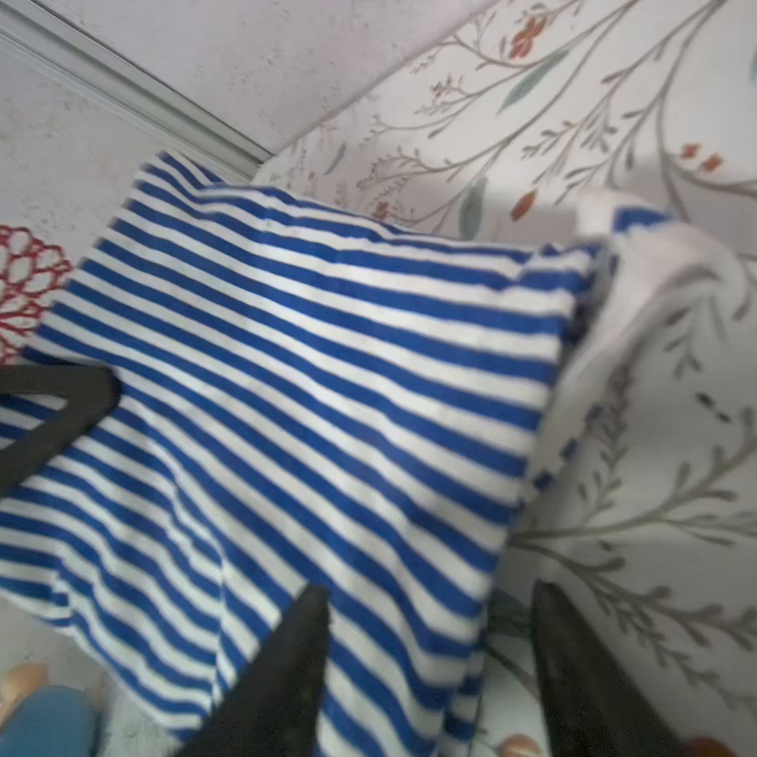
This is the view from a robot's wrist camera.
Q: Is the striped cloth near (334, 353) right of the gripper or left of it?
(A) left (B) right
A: A
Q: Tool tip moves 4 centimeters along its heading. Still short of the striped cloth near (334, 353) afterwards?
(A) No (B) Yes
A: B
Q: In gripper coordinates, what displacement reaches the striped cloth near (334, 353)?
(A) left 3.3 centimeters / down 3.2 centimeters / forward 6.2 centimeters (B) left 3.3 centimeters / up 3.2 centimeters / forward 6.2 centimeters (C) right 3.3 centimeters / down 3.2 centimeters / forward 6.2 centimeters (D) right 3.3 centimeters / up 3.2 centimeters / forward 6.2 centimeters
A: B
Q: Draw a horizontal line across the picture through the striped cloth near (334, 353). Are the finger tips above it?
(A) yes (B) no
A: B
